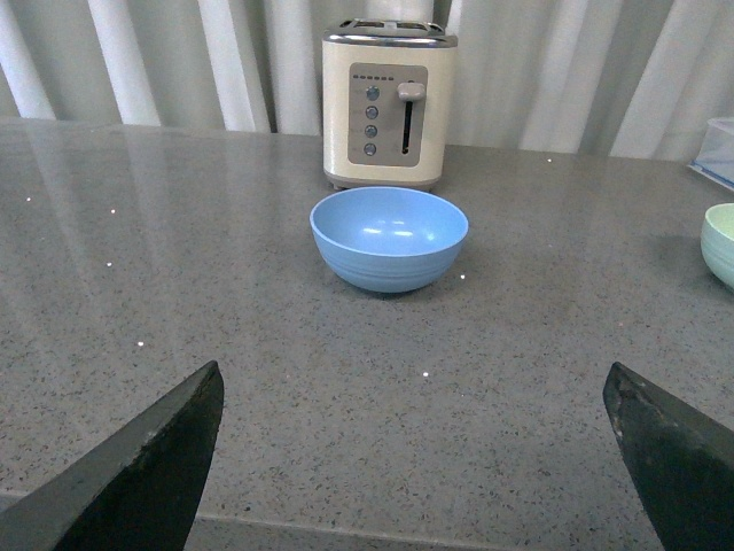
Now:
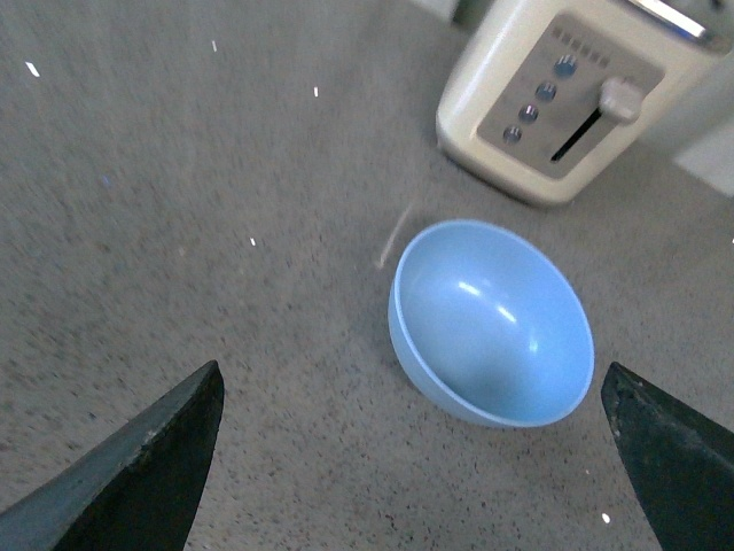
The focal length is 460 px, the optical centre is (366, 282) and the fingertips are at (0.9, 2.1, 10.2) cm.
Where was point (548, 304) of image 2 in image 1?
[431, 212]
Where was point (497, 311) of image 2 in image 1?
[401, 235]
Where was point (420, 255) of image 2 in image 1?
[326, 214]
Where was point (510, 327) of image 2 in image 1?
[414, 239]
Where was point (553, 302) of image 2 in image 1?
[433, 209]
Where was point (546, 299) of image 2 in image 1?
[429, 213]
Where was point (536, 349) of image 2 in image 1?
[435, 240]
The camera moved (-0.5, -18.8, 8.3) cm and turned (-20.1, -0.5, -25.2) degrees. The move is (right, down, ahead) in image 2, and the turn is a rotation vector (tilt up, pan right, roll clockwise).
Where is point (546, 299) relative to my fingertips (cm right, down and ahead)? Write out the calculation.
In image 1: (429, 213)
Lens distortion: small
Corrected for the turn = (429, 213) rotated by (20.1, 0.5, 25.2) degrees = (504, 77)
Parallax in y = 77 - 299 = -222 px
Pixels from centre = 77 - 282 = -205 px
Depth = (focal length * move down - pixels from centre * move ahead) / parallax = (460 * (-18.8) - (-205) * 8.3) / (-222) = (-8648 - (-1701.5)) / (-222) = -6946.5 / (-222) = 31.3 cm
Right of the camera = (x - centre x) * depth / focal length = (546 - 366) * 31.3 / 460 = 12.2 cm
Down from the camera = (y - centre y) * depth / focal length = (299 - 282) * 31.3 / 460 = 1.2 cm
Offset = (right, down, depth) - fingertips = (12.2, 1.2, 31.3) - (0.9, 2.1, 10.2) = (11.3, -0.9, 21.1) cm
If I closed now, would that point be between the fingertips? no
